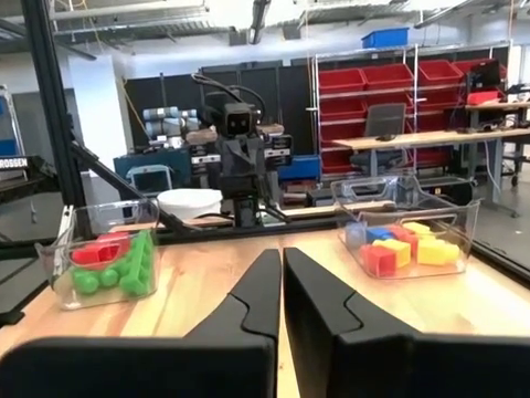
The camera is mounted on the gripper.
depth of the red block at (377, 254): 54cm.
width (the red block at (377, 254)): 5cm.
